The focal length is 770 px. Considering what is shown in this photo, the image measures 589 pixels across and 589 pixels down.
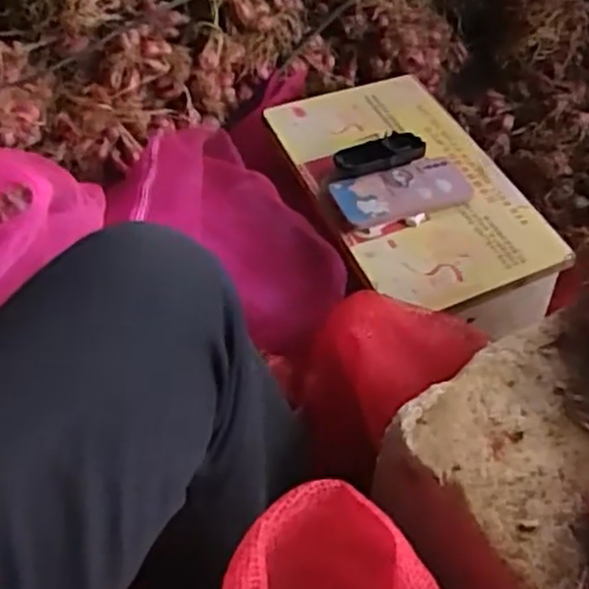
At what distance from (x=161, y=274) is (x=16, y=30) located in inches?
31.46

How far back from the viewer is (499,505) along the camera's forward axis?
1.798 ft

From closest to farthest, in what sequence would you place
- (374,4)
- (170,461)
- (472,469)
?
(170,461)
(472,469)
(374,4)

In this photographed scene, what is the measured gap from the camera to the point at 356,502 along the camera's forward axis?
0.476m

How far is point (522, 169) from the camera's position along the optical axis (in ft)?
3.703

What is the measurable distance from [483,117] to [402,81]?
7.77 inches

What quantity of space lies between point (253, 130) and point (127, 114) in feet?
0.568

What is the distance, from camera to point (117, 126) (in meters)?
1.071

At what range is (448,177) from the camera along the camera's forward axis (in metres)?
0.944

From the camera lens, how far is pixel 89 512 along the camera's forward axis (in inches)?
16.19

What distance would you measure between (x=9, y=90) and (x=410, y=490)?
0.759 meters

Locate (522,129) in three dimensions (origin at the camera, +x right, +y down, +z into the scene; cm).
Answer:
(35.3, -25.5, 114.4)

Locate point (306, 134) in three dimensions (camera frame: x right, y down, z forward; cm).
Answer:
(1.7, -21.4, 101.9)

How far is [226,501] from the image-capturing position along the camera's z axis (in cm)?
53.1

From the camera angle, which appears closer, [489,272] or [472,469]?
[472,469]

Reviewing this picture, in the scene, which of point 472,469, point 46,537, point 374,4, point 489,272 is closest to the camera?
point 46,537

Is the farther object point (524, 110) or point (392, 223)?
point (524, 110)

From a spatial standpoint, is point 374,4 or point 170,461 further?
point 374,4

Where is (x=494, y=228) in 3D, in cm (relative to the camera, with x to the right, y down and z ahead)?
(24.2, -8.0, 90.6)

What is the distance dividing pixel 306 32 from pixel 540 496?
34.16 inches

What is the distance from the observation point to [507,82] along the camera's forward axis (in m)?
1.310

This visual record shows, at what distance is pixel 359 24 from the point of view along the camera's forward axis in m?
1.206

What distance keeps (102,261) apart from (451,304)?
0.466 m
